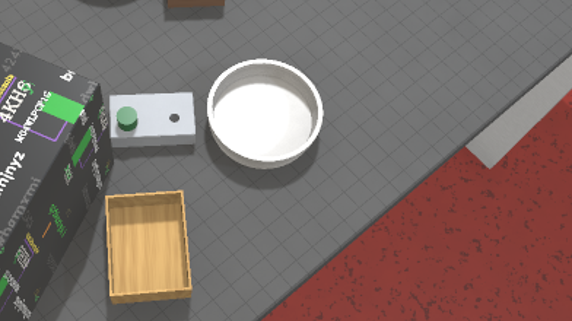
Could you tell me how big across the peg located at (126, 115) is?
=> 17 mm
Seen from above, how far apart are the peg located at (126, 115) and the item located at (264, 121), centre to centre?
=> 114 mm
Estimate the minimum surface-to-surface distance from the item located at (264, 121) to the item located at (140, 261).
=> 53 mm
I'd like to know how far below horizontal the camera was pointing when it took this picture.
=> 63 degrees
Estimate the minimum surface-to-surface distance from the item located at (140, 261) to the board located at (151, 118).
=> 52 mm
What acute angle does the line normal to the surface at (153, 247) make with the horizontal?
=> 90 degrees
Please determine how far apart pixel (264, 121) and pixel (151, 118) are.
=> 97 mm
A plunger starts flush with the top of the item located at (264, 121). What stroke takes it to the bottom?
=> 18 mm
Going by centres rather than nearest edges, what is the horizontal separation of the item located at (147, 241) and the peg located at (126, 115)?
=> 107 mm
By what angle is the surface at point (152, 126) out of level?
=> 0 degrees
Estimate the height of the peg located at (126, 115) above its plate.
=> 11 mm
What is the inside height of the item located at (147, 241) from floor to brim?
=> 23 mm
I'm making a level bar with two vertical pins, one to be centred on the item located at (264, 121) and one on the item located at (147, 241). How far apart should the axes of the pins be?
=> 150 mm
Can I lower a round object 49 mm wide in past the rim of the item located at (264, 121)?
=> yes
